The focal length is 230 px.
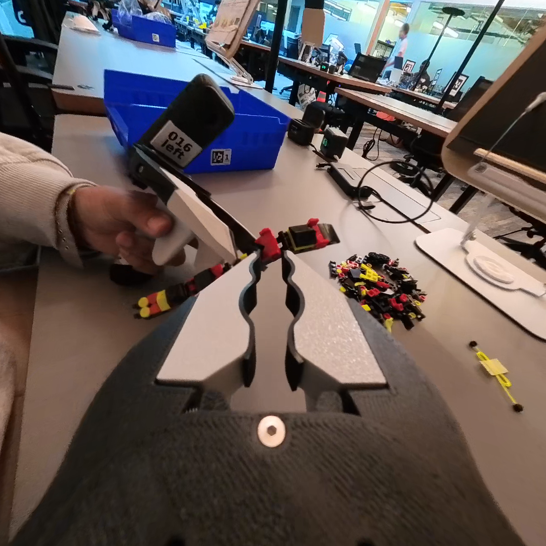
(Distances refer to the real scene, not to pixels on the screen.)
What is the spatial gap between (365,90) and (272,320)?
2985 mm

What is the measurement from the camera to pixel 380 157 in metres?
3.40

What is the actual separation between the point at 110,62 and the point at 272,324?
1105 mm

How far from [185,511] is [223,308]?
5.6 centimetres

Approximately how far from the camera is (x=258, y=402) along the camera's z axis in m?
0.18

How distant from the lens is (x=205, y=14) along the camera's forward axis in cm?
460.3

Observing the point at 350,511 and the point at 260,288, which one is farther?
the point at 260,288

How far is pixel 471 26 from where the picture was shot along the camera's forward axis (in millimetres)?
4141

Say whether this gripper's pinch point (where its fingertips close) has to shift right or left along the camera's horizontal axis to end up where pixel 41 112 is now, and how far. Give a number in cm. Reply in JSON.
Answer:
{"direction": "left", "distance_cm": 60.9}

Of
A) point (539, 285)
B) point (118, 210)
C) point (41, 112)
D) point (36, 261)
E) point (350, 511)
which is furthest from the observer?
point (41, 112)

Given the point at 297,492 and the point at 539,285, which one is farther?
the point at 539,285

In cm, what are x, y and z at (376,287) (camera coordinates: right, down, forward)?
(13.5, 1.9, 29.9)

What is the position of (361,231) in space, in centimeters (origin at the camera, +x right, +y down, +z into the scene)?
(15.6, -7.3, 40.6)

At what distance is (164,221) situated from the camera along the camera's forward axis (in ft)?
0.54

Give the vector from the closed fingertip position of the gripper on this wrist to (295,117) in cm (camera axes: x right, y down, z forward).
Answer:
(8.4, -56.1, 69.3)

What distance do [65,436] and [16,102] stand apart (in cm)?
93.8

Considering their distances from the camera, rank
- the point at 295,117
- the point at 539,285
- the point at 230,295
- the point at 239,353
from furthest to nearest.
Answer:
1. the point at 295,117
2. the point at 539,285
3. the point at 230,295
4. the point at 239,353

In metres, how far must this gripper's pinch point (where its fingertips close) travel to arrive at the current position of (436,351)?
0.23

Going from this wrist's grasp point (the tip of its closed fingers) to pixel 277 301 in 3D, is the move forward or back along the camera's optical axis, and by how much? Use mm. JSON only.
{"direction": "forward", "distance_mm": 107}

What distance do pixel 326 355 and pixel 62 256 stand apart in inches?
10.59

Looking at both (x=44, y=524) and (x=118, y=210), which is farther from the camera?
(x=118, y=210)

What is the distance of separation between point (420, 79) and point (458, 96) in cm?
88.7

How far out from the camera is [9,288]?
21.2 cm

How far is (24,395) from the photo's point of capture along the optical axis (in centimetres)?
16.1

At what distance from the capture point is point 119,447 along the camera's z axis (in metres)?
0.05

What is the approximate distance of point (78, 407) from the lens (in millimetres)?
158

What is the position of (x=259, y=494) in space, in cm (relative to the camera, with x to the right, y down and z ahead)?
(-0.2, 4.0, 4.1)
